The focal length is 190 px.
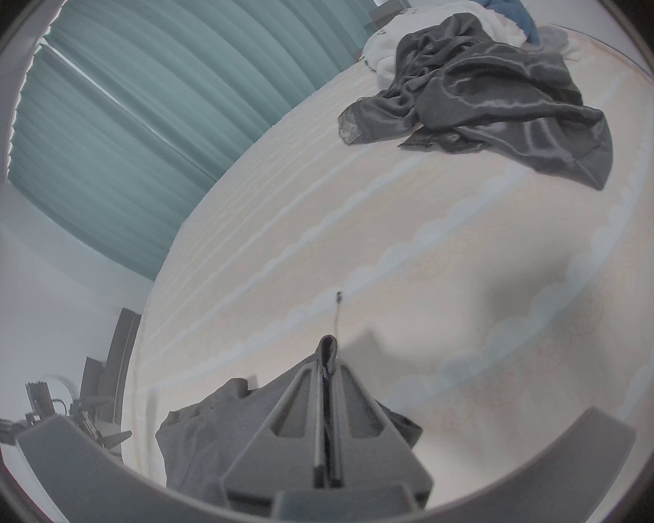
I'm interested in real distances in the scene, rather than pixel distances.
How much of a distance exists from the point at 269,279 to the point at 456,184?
7.53 inches

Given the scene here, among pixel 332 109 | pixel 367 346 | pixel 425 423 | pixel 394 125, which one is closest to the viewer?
pixel 425 423

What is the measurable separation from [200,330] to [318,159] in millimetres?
315

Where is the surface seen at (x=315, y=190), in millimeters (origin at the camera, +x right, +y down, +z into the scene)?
(-14, -89, 232)

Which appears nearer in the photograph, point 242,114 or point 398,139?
point 398,139

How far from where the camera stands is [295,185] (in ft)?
0.908

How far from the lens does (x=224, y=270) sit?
28.1cm

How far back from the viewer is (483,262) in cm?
9.2

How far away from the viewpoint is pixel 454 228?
0.111 meters

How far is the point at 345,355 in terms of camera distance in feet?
0.372

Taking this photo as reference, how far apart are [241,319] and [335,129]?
0.340m

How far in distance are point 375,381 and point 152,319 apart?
2.580 ft

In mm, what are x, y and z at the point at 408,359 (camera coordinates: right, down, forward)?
(45, 53, 92)

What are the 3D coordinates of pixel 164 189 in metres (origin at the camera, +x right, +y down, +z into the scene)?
(-1.351, -0.607, 1.240)

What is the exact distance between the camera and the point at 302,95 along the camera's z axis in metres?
1.069

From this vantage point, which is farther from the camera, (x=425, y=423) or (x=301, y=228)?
(x=301, y=228)

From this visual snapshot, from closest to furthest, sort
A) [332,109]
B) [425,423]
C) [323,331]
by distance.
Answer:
1. [425,423]
2. [323,331]
3. [332,109]

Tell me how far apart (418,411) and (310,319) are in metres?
0.094

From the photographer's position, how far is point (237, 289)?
22.9 centimetres

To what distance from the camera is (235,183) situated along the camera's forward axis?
586 mm

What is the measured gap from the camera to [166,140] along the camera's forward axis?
99.0 cm

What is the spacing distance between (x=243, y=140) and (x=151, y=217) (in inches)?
44.54

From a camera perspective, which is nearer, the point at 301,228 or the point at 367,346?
the point at 367,346
